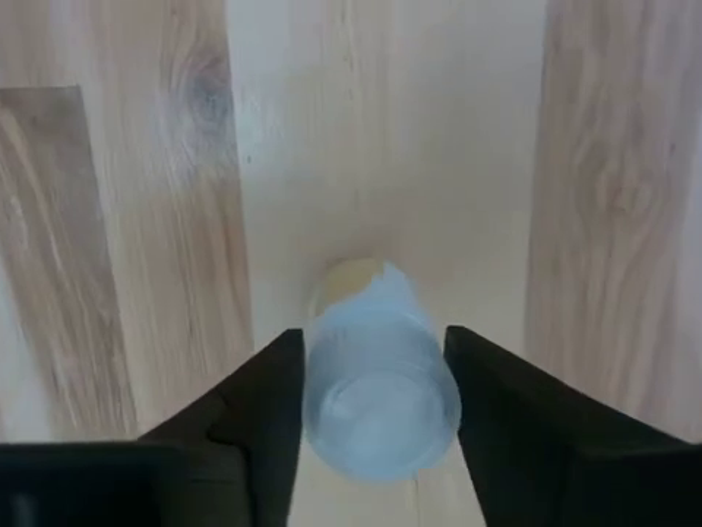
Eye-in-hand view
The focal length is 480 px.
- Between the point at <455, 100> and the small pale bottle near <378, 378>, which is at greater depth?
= point at <455, 100>
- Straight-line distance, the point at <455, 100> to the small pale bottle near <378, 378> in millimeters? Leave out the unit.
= 87
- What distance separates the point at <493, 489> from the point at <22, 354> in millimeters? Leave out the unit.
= 154
